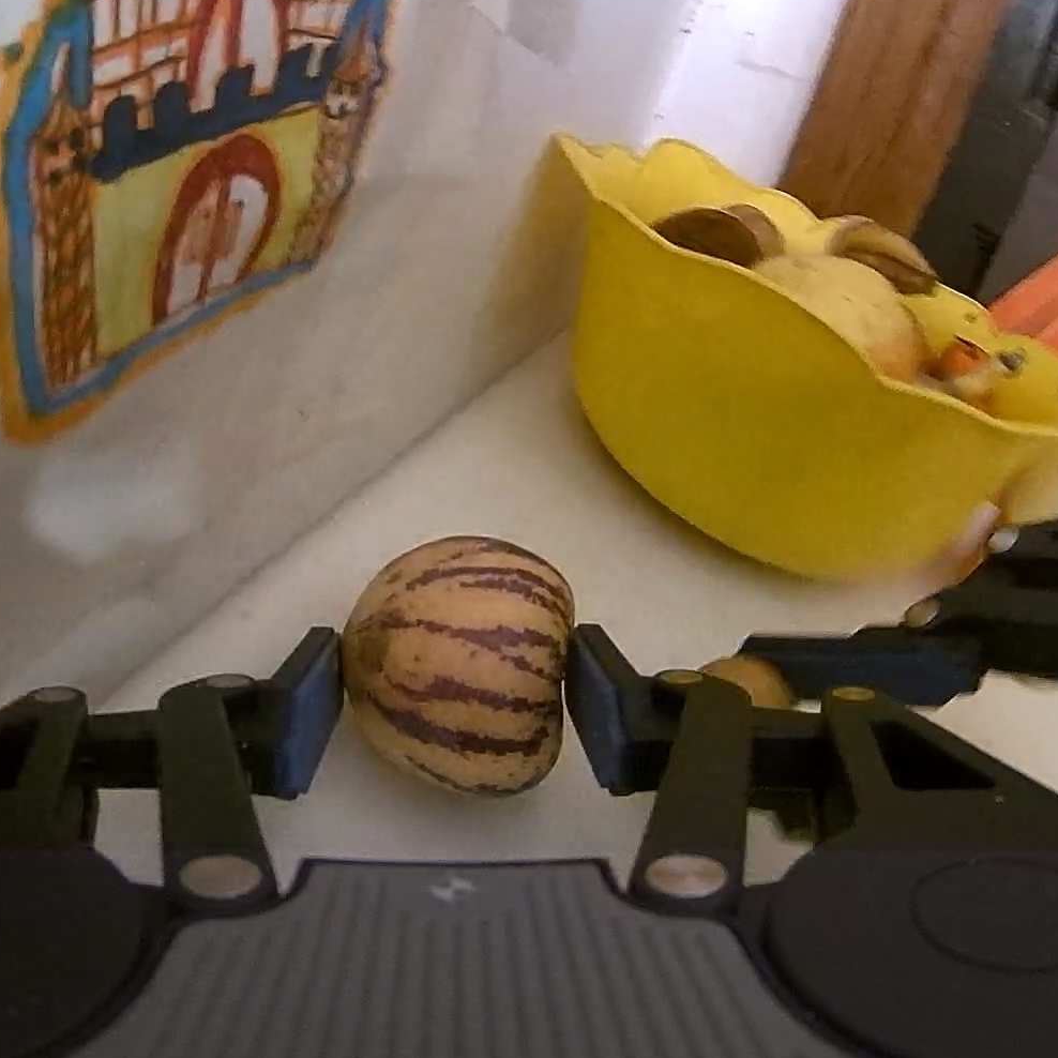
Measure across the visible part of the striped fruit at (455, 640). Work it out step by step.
Physical span ≈ 4.8 cm
Edge pixels: (442, 784), (466, 537)
Span in the image = √((466 − 442)² + (784 − 537)²) = 248 px
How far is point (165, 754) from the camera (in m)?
0.083
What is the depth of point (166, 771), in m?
0.079
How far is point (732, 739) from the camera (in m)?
0.086
